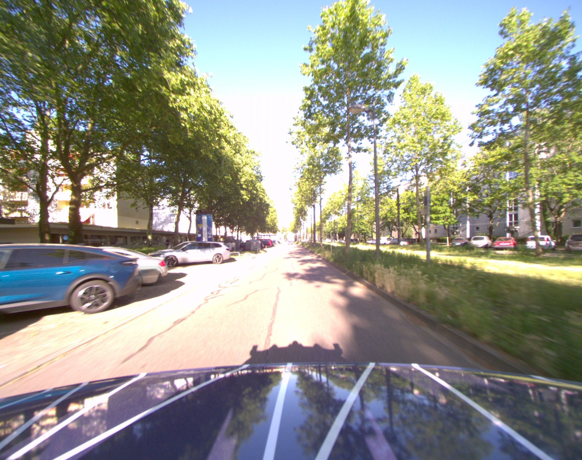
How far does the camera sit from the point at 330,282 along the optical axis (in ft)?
29.4

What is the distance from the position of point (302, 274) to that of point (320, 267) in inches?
114

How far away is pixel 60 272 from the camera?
4.85 metres

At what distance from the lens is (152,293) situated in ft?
25.4

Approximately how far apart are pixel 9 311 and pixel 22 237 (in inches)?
1346

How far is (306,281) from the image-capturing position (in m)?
9.41

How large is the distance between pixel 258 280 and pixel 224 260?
6399 millimetres

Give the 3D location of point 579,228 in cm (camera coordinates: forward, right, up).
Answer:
(3646, 4287, 19)

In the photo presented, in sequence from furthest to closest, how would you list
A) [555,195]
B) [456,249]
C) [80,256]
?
[555,195] > [456,249] > [80,256]

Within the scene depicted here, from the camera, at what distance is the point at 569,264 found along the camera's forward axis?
1080 centimetres

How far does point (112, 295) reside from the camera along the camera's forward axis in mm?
5294

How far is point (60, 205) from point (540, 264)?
60064 millimetres

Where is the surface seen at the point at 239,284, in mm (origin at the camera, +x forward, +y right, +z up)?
(9161, -1968, -2088)

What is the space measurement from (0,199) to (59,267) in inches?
1892

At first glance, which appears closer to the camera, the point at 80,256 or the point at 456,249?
the point at 80,256

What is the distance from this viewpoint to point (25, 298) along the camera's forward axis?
4.41 m

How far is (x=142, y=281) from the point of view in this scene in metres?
7.94

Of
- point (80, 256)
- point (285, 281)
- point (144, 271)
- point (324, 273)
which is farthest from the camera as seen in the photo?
point (324, 273)

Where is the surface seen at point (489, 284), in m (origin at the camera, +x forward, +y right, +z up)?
(6.12, 4.99, -1.37)

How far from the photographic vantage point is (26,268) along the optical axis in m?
4.54

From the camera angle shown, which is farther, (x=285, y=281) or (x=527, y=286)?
(x=285, y=281)

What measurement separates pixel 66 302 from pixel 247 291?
440 centimetres

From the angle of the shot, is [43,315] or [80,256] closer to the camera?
[43,315]
